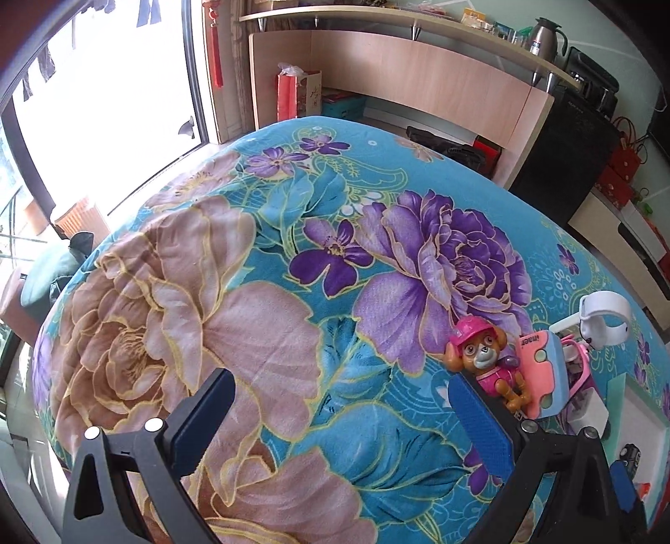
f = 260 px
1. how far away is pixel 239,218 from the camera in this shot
The camera is 8.2 in from pixel 239,218.
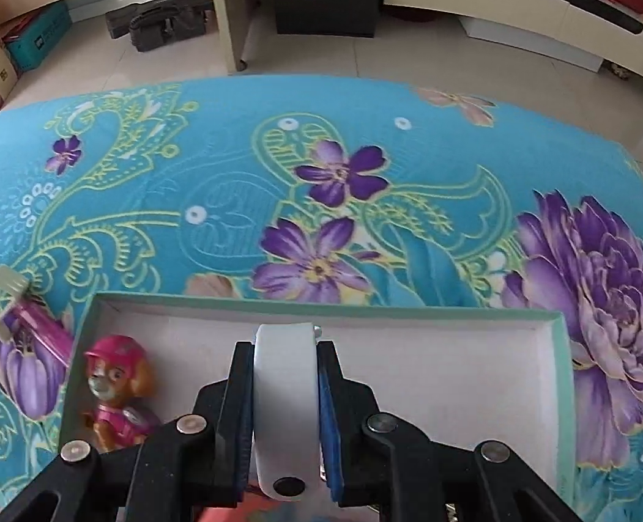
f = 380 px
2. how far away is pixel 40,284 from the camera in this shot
The camera is 9.1 in from pixel 40,284.
